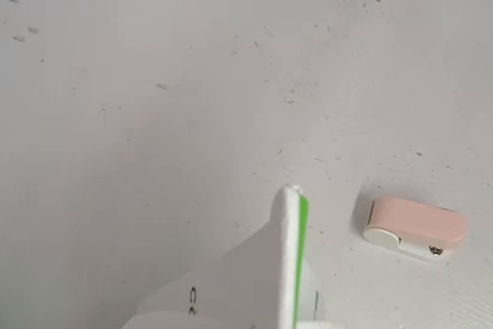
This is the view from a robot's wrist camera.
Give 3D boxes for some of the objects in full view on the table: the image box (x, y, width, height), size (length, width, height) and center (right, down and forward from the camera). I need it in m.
1. pink plastic device: [363, 196, 103, 64]; [0.060, 0.029, 0.036]; [0.115, 0.043, 0.352] m

